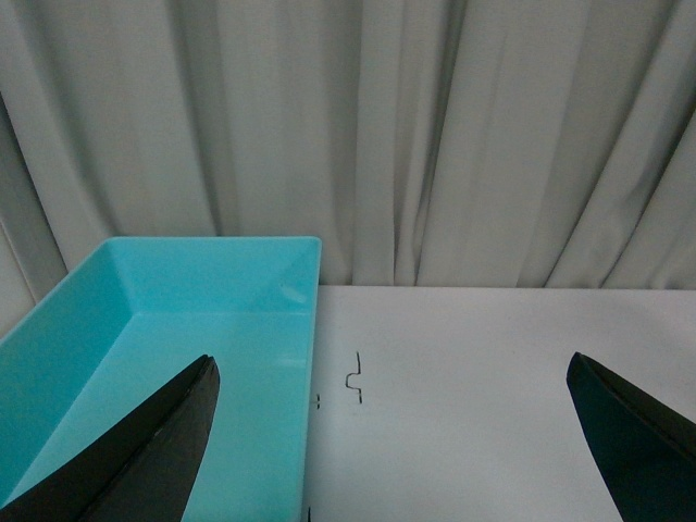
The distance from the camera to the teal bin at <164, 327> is 20 inches.
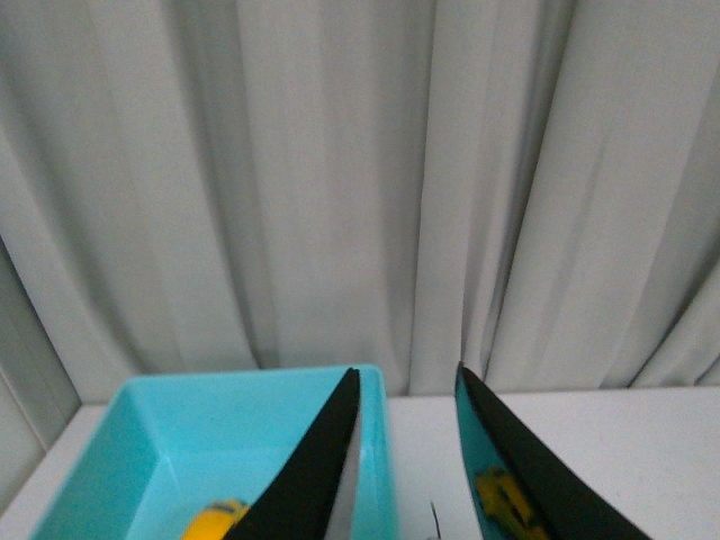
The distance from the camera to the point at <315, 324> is 18 inches.
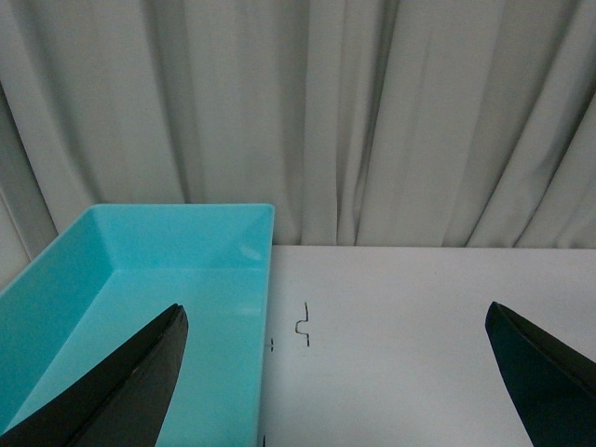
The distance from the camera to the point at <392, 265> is 21 inches.
